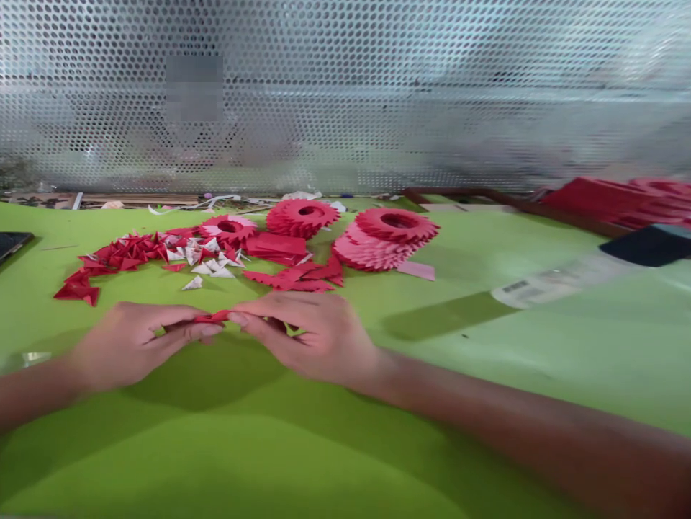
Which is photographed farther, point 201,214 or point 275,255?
point 201,214

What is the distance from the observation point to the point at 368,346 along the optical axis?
197mm

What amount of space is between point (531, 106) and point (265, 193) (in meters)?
1.34

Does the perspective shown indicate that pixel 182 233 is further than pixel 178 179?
No

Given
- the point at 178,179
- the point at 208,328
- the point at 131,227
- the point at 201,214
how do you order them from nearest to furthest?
the point at 208,328, the point at 131,227, the point at 201,214, the point at 178,179

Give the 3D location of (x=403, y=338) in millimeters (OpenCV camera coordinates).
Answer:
(56, 117, 333)

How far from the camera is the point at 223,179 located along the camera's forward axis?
23.20 inches

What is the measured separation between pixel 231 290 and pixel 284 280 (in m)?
0.07

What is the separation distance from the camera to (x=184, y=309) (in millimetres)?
156

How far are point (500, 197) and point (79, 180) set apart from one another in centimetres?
102.1

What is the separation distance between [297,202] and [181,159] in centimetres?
55.5

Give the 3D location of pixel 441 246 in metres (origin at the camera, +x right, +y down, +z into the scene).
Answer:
(0.145, -0.030, 0.549)

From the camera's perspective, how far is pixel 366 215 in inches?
15.41

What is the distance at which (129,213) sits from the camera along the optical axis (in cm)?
32.1

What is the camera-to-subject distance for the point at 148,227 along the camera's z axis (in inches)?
12.41

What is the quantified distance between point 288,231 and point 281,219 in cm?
3.0

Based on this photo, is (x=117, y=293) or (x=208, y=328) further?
(x=117, y=293)

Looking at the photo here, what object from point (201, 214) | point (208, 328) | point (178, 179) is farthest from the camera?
point (178, 179)

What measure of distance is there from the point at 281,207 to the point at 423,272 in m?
0.25

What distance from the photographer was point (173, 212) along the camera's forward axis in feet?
1.22

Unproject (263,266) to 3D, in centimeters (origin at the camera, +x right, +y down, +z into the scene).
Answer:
(-10.8, 1.4, 34.7)

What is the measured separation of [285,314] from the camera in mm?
172

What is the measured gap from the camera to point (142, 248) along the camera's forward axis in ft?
0.84
